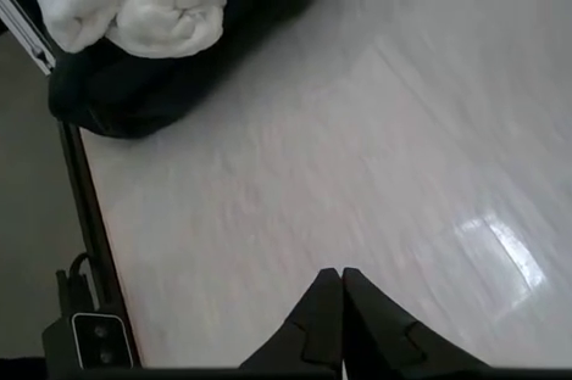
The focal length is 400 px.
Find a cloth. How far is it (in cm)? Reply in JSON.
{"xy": [156, 28], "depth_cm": 28.2}
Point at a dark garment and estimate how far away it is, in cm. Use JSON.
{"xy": [121, 95], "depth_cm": 32.0}
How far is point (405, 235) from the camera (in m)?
0.262
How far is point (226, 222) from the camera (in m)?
0.307
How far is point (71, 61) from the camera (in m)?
0.306
